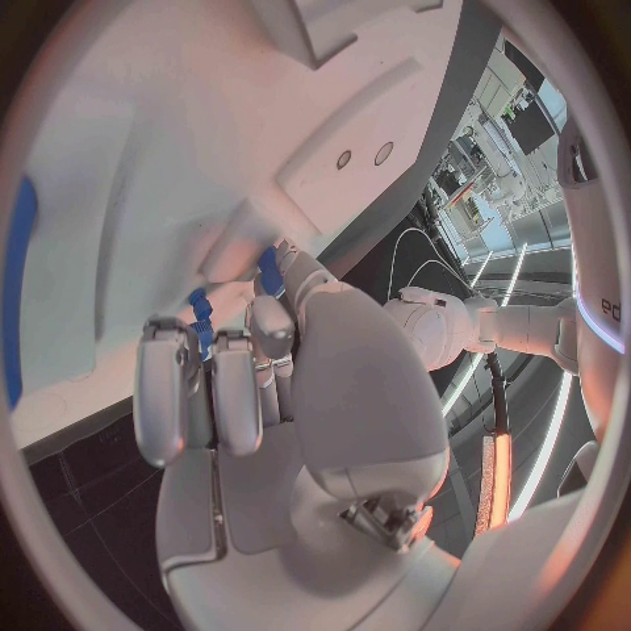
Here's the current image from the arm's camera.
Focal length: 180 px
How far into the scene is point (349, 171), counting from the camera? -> Looks like 11.3 centimetres.
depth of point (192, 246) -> Roughly 8.2 centimetres from the viewpoint.
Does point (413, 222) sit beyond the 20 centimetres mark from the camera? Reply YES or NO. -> YES
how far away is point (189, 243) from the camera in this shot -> It's 7.9 centimetres away.
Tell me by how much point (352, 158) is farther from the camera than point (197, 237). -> Close to 2.2 centimetres.
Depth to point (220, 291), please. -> 13.8 centimetres or so.
